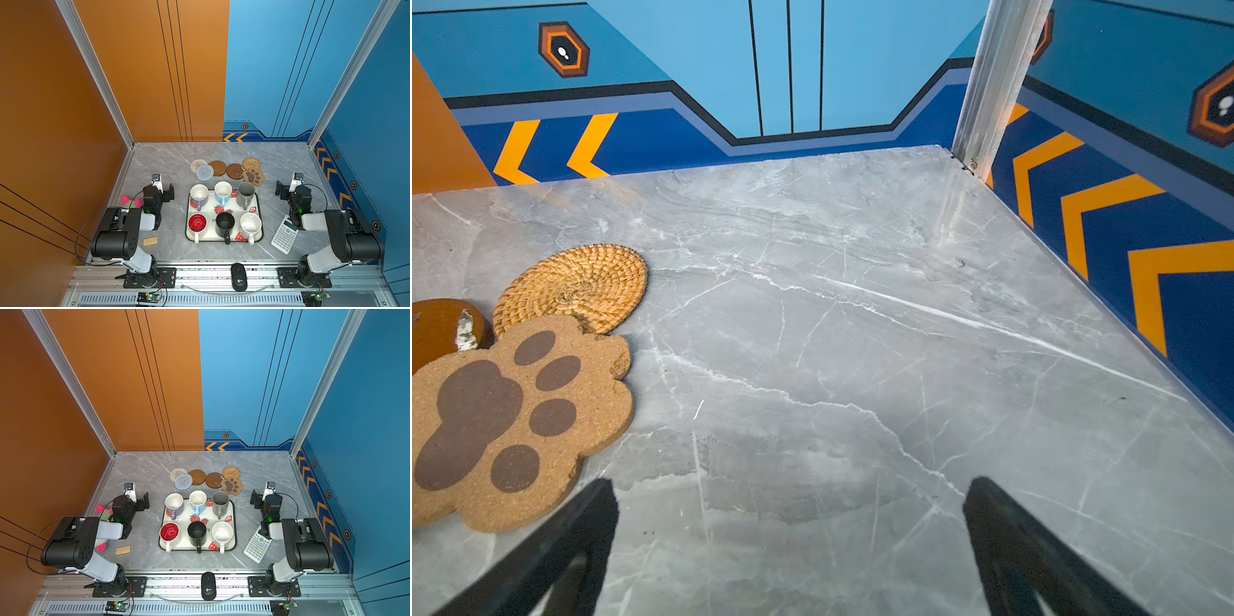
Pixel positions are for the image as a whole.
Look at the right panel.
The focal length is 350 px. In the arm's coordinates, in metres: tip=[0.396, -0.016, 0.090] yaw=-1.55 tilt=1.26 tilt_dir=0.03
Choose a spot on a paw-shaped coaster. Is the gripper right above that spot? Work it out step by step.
Paw-shaped coaster: pixel (495, 422)
Going straight down, the gripper lands at: (797, 562)
Gap right in the image: about -0.165 m
Gap up in the image: about 0.060 m
Image right, in the arm's axes = (cos(yaw), sin(yaw)) = (cos(-1.55), sin(-1.55)) = (0.021, -1.000)
Image up, in the arm's axes = (-sin(yaw), cos(yaw)) = (1.000, 0.021)
Move = gap right * image right + gap up * image up = -0.165 * (0.021, -1.000) + 0.060 * (1.000, 0.021) = (0.057, 0.166) m
New position = tip + move = (0.396, -0.016) + (0.057, 0.166) = (0.453, 0.150) m
Distance to move = sqrt(0.057^2 + 0.166^2) = 0.176 m
Lined up (within 0.02 m)? 0.176 >= 0.02, so no
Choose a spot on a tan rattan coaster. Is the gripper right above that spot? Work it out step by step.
Tan rattan coaster: pixel (575, 288)
Going straight down, the gripper lands at: (797, 562)
Gap right in the image: about -0.168 m
Gap up in the image: about 0.164 m
Image right, in the arm's axes = (cos(yaw), sin(yaw)) = (cos(-1.55), sin(-1.55)) = (0.021, -1.000)
Image up, in the arm's axes = (-sin(yaw), cos(yaw)) = (1.000, 0.021)
Move = gap right * image right + gap up * image up = -0.168 * (0.021, -1.000) + 0.164 * (1.000, 0.021) = (0.160, 0.171) m
New position = tip + move = (0.396, -0.016) + (0.160, 0.171) = (0.556, 0.155) m
Distance to move = sqrt(0.160^2 + 0.171^2) = 0.234 m
Lined up (within 0.02 m)? 0.234 >= 0.02, so no
